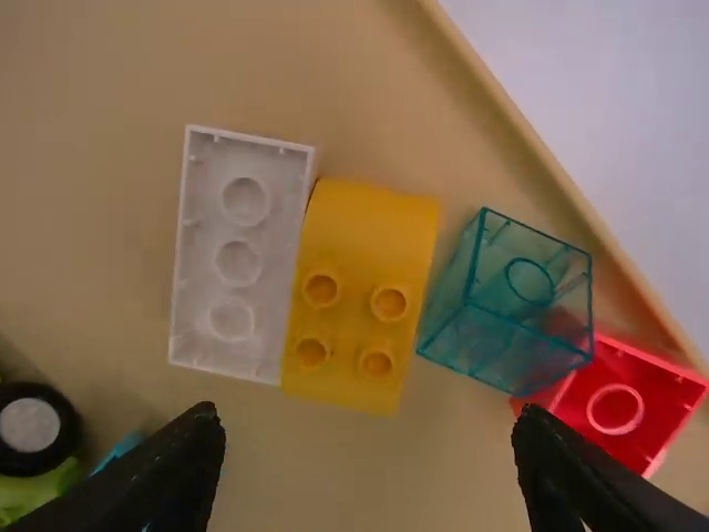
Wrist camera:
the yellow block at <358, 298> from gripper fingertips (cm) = 3
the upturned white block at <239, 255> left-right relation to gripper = left
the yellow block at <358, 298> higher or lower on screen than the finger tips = higher
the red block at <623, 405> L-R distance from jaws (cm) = right by 6
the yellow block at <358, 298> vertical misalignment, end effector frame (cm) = up by 2
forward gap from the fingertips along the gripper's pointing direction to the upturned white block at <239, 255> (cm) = 3
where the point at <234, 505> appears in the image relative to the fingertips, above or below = below
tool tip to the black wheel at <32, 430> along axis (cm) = 2
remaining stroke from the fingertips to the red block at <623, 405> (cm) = 1
